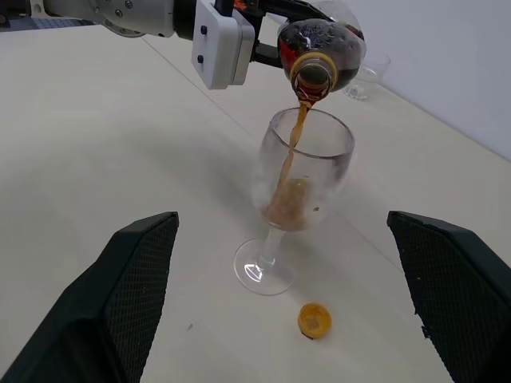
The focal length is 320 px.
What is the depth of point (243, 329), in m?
0.284
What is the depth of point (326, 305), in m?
0.312
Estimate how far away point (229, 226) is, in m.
0.361
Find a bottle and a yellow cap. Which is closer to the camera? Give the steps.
Bottle: pixel (322, 52), depth ≈ 19.5 cm
Yellow cap: pixel (314, 319), depth ≈ 28.8 cm
Depths: 19.5 < 28.8
Answer: bottle
